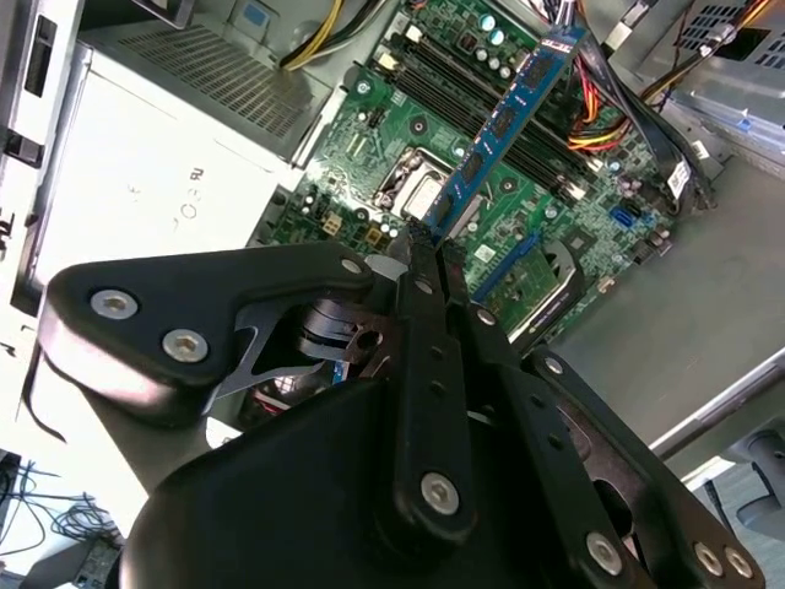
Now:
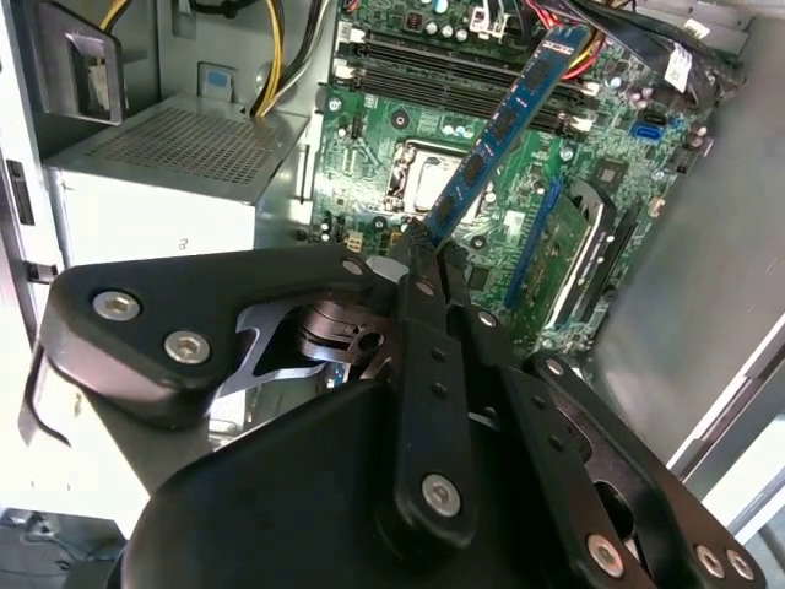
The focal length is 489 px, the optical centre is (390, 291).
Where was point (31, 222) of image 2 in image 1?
[37, 93]
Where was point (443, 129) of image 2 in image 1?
[454, 150]
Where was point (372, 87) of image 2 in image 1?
[405, 86]
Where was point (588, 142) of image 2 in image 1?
[572, 209]
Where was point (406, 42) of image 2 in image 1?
[454, 58]
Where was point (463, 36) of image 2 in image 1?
[506, 73]
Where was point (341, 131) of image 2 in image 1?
[361, 116]
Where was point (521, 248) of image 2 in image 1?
[481, 282]
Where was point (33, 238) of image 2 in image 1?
[32, 110]
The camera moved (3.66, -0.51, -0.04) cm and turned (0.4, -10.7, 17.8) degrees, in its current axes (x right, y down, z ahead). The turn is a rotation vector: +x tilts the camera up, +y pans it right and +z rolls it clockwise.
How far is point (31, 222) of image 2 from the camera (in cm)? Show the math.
Match in image 1: (37, 93)
Lens distortion: small
Without the rotation = (37, 93) rotated by (-0.4, 10.7, -17.8) degrees = (124, 210)
Disparity in x = 124 - 31 = 93 px
Pixels from centre = 124 - 390 = -266 px
Depth = (focal length * move right - pixels from centre * move ahead) / disparity = (489 * 3.66 - (-266) * (-0.04)) / 93 = (1789.74 - 10.64) / 93 = 1779.1 / 93 = 19.1 cm
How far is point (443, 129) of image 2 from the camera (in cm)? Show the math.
Match in image 1: (454, 150)
Lens distortion: small
Without the rotation = (454, 150) rotated by (-0.4, 10.7, -17.8) degrees = (500, 121)
Disparity in x = 500 - 443 = 57 px
Pixels from centre = 500 - 390 = 110 px
Depth = (focal length * move right - pixels from centre * move ahead) / disparity = (489 * 3.66 - 110 * (-0.04)) / 57 = (1789.74 - (-4.4)) / 57 = 1794.14 / 57 = 31.5 cm
